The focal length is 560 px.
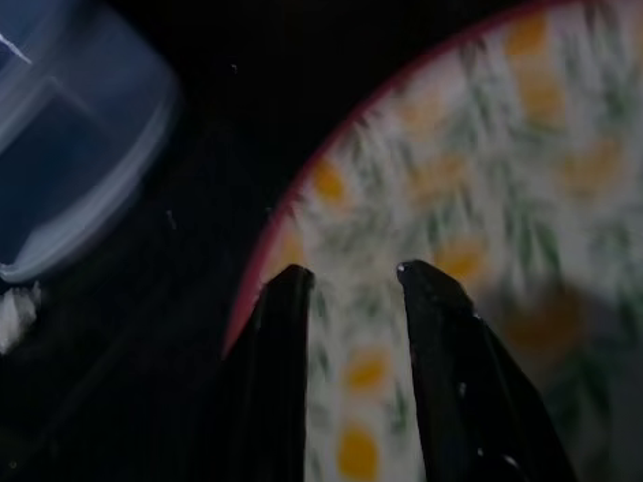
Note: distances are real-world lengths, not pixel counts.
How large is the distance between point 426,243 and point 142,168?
0.283 meters

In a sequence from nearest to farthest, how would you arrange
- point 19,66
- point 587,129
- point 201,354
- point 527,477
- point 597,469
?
point 527,477, point 597,469, point 587,129, point 201,354, point 19,66

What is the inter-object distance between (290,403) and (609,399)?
8.9cm

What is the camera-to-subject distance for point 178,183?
363 millimetres

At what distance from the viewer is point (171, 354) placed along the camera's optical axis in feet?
0.857

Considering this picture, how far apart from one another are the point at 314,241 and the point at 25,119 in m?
0.265

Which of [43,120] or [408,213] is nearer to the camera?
[408,213]

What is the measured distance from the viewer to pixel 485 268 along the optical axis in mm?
158

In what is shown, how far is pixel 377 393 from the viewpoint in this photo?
16.5cm

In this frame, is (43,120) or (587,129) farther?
(43,120)

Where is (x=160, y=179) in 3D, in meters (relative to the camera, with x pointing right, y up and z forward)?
(-0.113, 0.043, 0.386)

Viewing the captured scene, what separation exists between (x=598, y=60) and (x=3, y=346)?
15.59 inches

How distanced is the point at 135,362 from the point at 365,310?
147 mm

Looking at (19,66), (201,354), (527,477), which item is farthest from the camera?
(19,66)

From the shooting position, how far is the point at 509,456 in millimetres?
68

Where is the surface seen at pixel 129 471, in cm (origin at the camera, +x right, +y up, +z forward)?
(-8.1, -9.7, 23.8)

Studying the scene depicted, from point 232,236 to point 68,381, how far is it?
0.128 metres

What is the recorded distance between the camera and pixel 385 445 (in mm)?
154

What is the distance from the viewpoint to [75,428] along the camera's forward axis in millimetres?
280

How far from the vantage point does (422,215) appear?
19.1cm

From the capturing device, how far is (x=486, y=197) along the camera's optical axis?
177 millimetres

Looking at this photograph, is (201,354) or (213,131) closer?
(201,354)

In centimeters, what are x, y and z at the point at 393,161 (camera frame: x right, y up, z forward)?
(2.7, 3.0, 20.7)
